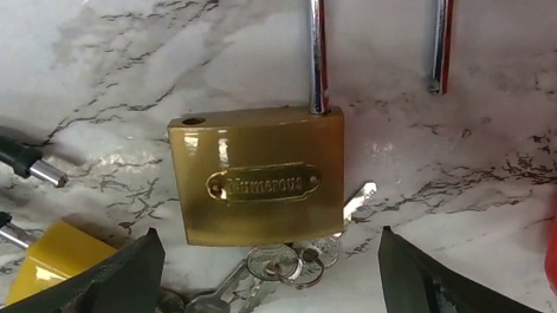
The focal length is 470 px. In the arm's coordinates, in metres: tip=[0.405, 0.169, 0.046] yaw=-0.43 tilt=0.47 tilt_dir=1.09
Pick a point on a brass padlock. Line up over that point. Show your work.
Brass padlock: at (257, 170)
Where the gripper would land: (269, 225)
Error right in the picture ≈ -0.003 m
Error up in the picture ≈ 0.022 m
Picture right, in the arm's axes = (cos(yaw), sin(yaw)) = (cos(-0.43), sin(-0.43)) = (0.909, -0.417)
Picture up, in the arm's axes = (-sin(yaw), cos(yaw)) = (0.417, 0.909)
Move = error right * picture right + error up * picture up = -0.003 * (0.909, -0.417) + 0.022 * (0.417, 0.909) = (0.006, 0.021) m
Goal = tip + move = (0.405, 0.169) + (0.006, 0.021) = (0.411, 0.190) m
Distance to move = sqrt(0.006^2 + 0.021^2) = 0.022 m
Lined up to begin with (within 0.02 m)? 0.022 >= 0.02, so no
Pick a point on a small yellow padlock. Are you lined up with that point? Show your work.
Small yellow padlock: at (65, 250)
Where the gripper would land: (269, 225)
Error right in the picture ≈ -0.070 m
Error up in the picture ≈ -0.004 m
Picture right, in the arm's axes = (cos(yaw), sin(yaw)) = (cos(-0.43), sin(-0.43)) = (0.909, -0.417)
Picture up, in the arm's axes = (-sin(yaw), cos(yaw)) = (0.417, 0.909)
Move = error right * picture right + error up * picture up = -0.070 * (0.909, -0.417) + (-0.004) * (0.417, 0.909) = (-0.065, 0.026) m
Goal = tip + move = (0.405, 0.169) + (-0.065, 0.026) = (0.340, 0.195) m
Distance to move = sqrt((-0.065)^2 + 0.026^2) = 0.070 m
Lined up (within 0.02 m)? 0.070 >= 0.02, so no
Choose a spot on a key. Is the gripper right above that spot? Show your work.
Key: at (207, 310)
Where the gripper would land: (269, 225)
Error right in the picture ≈ -0.027 m
Error up in the picture ≈ -0.047 m
Picture right, in the arm's axes = (cos(yaw), sin(yaw)) = (cos(-0.43), sin(-0.43)) = (0.909, -0.417)
Picture up, in the arm's axes = (-sin(yaw), cos(yaw)) = (0.417, 0.909)
Move = error right * picture right + error up * picture up = -0.027 * (0.909, -0.417) + (-0.047) * (0.417, 0.909) = (-0.044, -0.031) m
Goal = tip + move = (0.405, 0.169) + (-0.044, -0.031) = (0.361, 0.138) m
Distance to move = sqrt((-0.044)^2 + (-0.031)^2) = 0.054 m
Lined up (within 0.02 m)? 0.054 >= 0.02, so no
